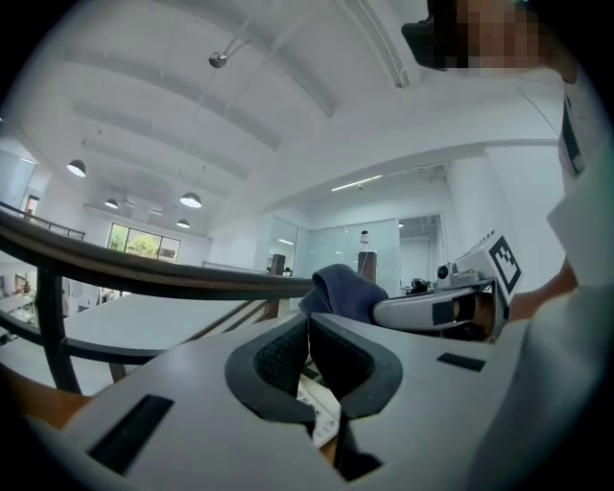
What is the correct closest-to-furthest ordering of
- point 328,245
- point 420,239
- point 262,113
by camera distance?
point 262,113 < point 328,245 < point 420,239

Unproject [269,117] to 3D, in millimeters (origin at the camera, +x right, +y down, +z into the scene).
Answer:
(-884, -2842, 2519)

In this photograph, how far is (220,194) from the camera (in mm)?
5259

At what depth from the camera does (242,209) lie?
13.159ft

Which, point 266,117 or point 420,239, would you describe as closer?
point 266,117

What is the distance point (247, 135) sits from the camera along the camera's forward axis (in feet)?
9.641

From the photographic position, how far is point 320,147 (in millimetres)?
2222

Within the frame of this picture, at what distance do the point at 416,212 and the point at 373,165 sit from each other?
2.388 metres

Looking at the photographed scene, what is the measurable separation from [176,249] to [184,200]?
190.05 inches

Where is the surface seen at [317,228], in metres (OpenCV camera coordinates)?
(0.270, -0.586, 4.905)

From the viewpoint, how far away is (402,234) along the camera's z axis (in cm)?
654.7

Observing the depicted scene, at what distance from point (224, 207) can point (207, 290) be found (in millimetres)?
6356

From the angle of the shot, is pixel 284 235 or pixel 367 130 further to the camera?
pixel 284 235

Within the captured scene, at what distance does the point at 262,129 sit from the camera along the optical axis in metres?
2.852

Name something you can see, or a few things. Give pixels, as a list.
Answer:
- blue cloth (341, 287)
- telephone (318, 411)

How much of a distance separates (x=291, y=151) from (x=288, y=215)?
203.9 cm

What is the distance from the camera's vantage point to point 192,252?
658.3 centimetres

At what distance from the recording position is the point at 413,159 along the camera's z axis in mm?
1300
